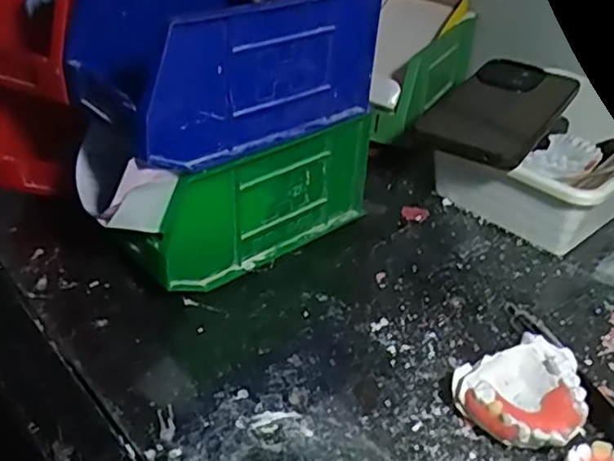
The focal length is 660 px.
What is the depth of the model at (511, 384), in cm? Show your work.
Edge pixels: (451, 391), (586, 391)
Actual size parallel to the image plane ≈ 6.9 cm
Size in pixels = 586 − 451 = 135 px
Depth = focal length × actual size ÷ size in pixels = 660 × 6.9 ÷ 135 = 33.7 cm
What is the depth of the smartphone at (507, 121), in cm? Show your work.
Edge pixels: (414, 136), (579, 84)
Actual size parallel to the image plane ≈ 13.3 cm
Size in pixels = √((579 − 414)² + (136 − 84)²) = 173 px
Depth = focal length × actual size ÷ size in pixels = 660 × 13.3 ÷ 173 = 50.7 cm
